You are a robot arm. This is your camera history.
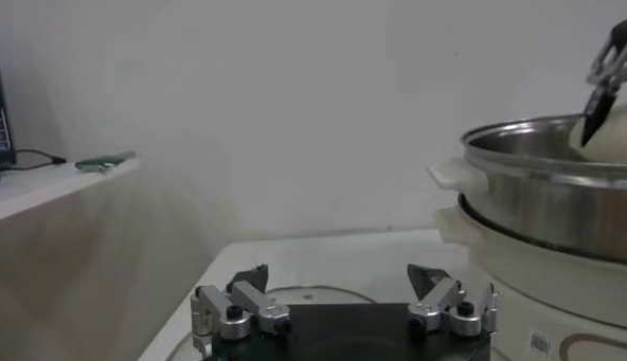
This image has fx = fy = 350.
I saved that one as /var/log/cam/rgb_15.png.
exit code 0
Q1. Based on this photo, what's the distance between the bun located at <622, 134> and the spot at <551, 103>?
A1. 310 mm

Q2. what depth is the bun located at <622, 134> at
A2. 344 mm

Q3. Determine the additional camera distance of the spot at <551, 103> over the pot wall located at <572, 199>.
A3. 366 mm

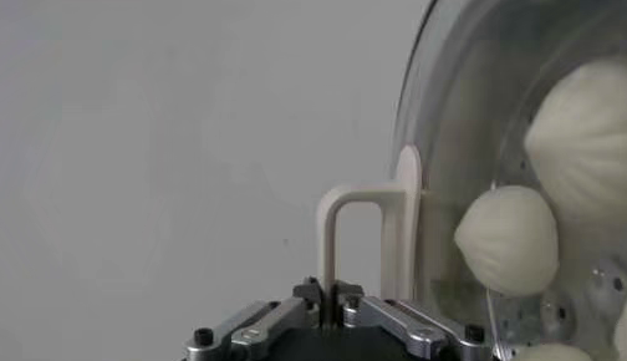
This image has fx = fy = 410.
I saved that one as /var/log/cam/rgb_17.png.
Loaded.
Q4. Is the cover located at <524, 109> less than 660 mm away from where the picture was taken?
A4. Yes

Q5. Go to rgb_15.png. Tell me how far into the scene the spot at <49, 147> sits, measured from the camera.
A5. 731 mm

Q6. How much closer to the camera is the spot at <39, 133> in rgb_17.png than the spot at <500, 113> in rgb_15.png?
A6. 149 mm

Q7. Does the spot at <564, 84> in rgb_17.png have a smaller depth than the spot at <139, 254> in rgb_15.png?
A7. Yes

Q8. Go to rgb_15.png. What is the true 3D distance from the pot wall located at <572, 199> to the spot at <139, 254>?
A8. 798 mm

